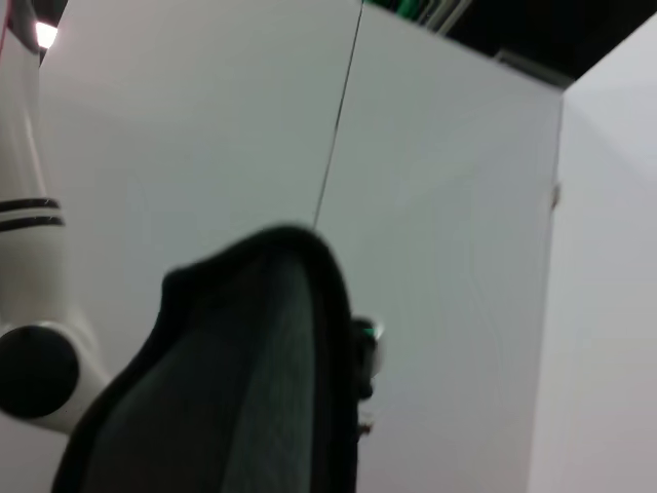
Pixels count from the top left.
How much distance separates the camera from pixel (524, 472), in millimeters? 893
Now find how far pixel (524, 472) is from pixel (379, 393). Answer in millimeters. 242
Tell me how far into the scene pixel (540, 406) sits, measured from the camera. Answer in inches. 36.5
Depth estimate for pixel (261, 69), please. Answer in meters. 0.920
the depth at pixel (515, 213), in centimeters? 101.4
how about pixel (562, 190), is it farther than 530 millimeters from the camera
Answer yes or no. yes
